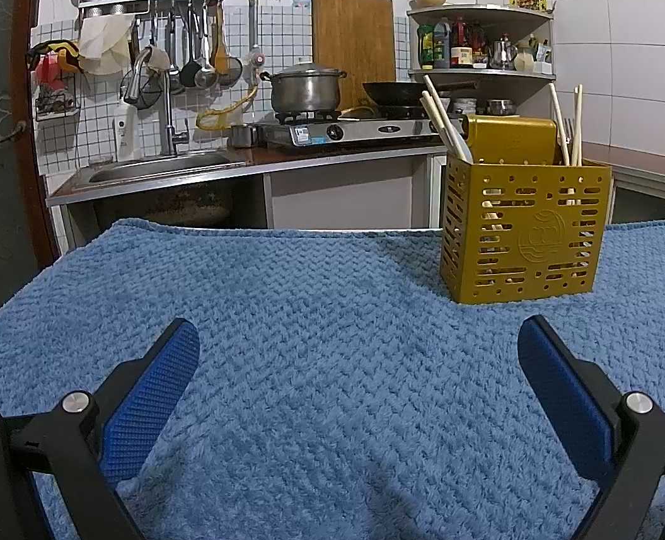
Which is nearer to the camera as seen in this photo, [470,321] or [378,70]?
[470,321]

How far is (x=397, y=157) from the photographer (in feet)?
4.203

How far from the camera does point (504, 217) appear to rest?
303mm

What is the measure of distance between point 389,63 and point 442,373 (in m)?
1.757

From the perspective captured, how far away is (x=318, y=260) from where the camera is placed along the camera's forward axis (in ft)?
1.451

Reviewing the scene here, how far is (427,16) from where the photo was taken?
156.9 centimetres

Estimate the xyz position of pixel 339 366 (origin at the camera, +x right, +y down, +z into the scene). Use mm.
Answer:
(4, 69, 273)

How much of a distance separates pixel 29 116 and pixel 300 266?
1.415 meters

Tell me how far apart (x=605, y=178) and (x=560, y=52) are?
1.714 metres

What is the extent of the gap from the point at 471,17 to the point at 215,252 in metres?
1.754

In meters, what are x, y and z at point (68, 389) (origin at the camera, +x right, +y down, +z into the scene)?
(-0.193, 0.095, 0.229)

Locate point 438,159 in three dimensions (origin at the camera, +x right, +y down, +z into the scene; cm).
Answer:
(36.9, -38.2, 128.5)

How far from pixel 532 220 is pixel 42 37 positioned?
1.660m

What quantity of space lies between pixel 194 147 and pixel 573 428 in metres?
1.517

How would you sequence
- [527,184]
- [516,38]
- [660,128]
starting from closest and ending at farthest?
[527,184]
[660,128]
[516,38]

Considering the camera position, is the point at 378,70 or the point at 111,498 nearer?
the point at 111,498

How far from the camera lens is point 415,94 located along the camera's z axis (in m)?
1.356

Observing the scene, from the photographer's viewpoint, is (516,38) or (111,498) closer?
(111,498)

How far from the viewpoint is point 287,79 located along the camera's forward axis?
116.4cm

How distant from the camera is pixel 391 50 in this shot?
1.629 metres

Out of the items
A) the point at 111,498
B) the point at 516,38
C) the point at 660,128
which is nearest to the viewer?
the point at 111,498

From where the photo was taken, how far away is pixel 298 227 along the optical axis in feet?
3.911

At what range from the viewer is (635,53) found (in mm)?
1093
